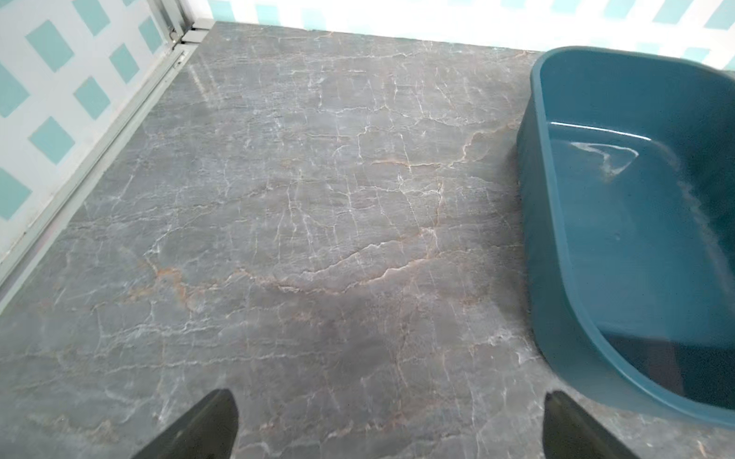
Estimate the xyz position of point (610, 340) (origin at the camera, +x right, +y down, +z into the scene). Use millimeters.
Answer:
(150, 64, 182)

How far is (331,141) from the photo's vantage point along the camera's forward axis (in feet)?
0.92

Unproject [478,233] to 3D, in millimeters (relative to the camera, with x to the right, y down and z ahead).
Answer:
(83, 3, 227)

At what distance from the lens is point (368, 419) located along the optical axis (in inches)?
6.66

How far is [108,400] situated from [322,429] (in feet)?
0.39

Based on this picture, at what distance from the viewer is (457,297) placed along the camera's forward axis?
202mm

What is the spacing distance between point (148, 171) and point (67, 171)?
0.13 meters

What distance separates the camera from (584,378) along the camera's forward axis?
0.14 meters

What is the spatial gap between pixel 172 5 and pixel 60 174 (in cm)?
23.0

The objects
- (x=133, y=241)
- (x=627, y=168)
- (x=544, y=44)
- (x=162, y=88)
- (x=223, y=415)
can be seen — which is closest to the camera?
(x=223, y=415)

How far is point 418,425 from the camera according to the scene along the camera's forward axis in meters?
0.17

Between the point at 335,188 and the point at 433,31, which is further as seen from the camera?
the point at 433,31

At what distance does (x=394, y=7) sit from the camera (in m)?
0.38

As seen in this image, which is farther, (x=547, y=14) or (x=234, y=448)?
(x=547, y=14)

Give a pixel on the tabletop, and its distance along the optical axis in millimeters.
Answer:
(273, 204), 246 millimeters

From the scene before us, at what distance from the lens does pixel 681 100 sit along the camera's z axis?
0.24 meters

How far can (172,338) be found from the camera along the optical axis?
7.67 inches

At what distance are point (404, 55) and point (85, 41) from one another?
322 mm
